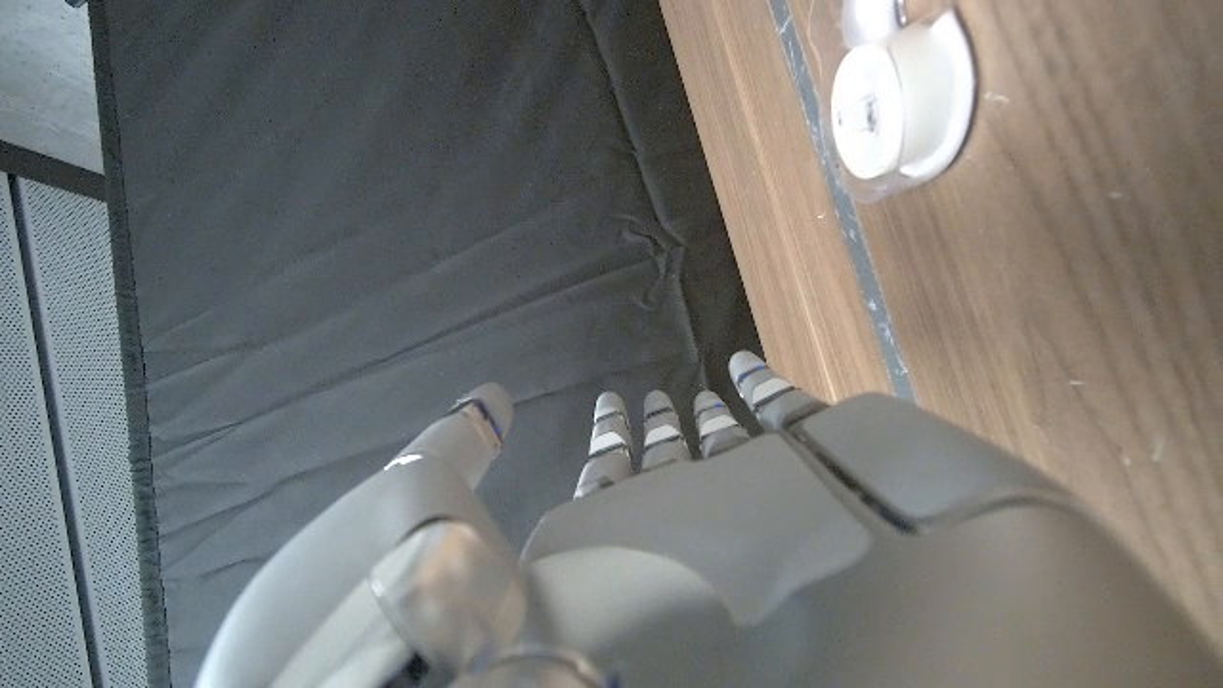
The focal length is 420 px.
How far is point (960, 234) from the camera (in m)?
0.156
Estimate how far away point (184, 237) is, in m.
0.609
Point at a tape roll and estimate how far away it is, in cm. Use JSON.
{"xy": [899, 96], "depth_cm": 14.6}
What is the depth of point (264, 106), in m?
0.608
